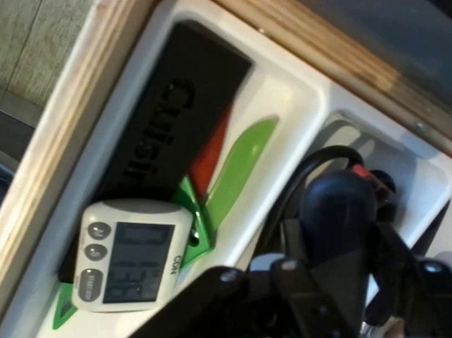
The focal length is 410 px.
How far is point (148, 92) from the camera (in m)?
0.213
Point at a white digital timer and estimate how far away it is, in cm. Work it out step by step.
Position in the image: (135, 230)
Endpoints: (77, 250), (181, 263)
Apparent size = sqrt((181 - 77)^2 + (263 - 250)^2) = 105 px
Physical size: about 6.2 cm
Depth = focal length * physical size / apparent size = 410 * 6.2 / 105 = 24.2 cm
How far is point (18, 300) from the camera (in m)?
0.231
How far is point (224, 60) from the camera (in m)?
0.222
